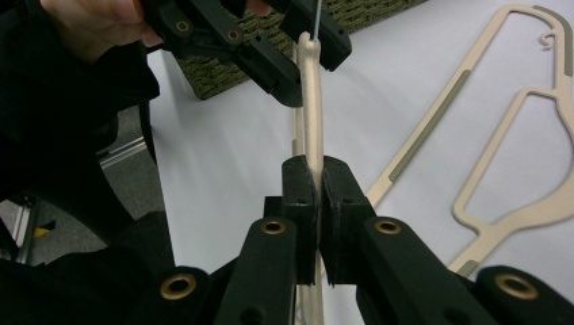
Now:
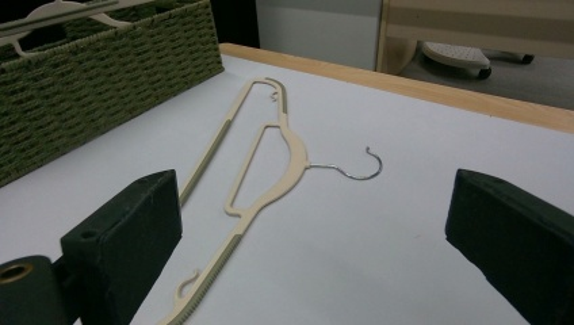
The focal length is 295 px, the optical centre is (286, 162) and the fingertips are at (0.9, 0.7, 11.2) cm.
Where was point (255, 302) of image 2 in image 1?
out of view
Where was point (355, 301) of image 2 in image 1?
out of view
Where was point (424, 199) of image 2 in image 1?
out of view
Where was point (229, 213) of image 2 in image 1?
[460, 220]
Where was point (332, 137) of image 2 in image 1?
out of view
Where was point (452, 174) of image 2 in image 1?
out of view
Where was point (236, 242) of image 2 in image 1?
[470, 270]
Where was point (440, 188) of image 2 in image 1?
out of view
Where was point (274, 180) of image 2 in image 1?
[536, 193]
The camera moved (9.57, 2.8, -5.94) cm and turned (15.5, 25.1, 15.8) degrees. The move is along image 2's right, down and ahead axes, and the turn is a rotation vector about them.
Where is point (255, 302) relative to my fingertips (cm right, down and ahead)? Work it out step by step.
In image 1: out of view, so can't triangulate
Depth by eye: about 21.7 cm
Right of the camera = (x - centre x) * depth / focal length = (255 - 286) * 21.7 / 295 = -2.3 cm
Down from the camera = (y - centre y) * depth / focal length = (302 - 162) * 21.7 / 295 = 10.3 cm
Offset = (right, down, depth) - fingertips = (-2.3, 10.3, 21.7) - (0.9, 0.7, 11.2) = (-3.2, 9.6, 10.5) cm
Between the fingers? no
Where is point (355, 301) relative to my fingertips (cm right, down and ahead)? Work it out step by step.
In image 1: out of view, so can't triangulate
Depth by eye: about 21.1 cm
Right of the camera = (x - centre x) * depth / focal length = (355 - 286) * 21.1 / 295 = 4.9 cm
Down from the camera = (y - centre y) * depth / focal length = (301 - 162) * 21.1 / 295 = 9.9 cm
Offset = (right, down, depth) - fingertips = (4.9, 9.9, 21.1) - (0.9, 0.7, 11.2) = (4.0, 9.2, 9.9) cm
Between the fingers? no
